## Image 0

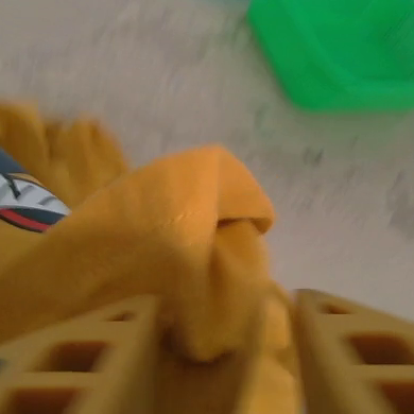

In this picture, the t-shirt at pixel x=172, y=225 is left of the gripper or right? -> Confirmed: left.
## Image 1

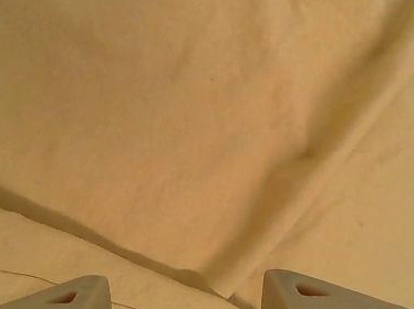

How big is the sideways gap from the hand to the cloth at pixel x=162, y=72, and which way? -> My estimate is 0.4 inches left.
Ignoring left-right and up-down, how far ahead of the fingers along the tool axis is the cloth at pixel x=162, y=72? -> About 5.4 inches along the axis.
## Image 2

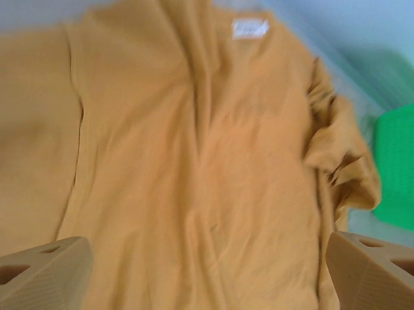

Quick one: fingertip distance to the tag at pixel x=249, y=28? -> 10.4 inches.
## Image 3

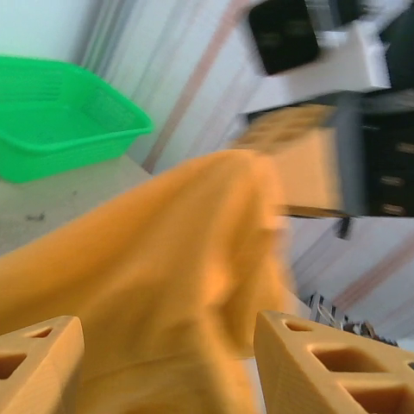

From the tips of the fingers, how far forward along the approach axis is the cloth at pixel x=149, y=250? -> Estimated 1.5 inches.
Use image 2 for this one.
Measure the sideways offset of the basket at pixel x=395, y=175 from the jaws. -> About 12.0 inches right, I think.
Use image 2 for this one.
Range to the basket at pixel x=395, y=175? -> Around 15.8 inches.
